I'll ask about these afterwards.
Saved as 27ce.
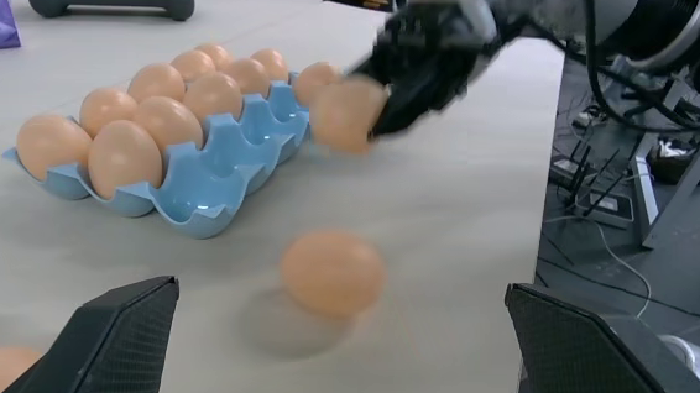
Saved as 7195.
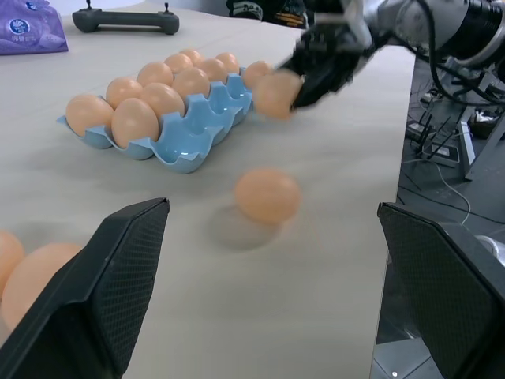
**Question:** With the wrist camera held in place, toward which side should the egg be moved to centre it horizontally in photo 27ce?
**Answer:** right

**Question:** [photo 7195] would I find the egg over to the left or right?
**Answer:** left

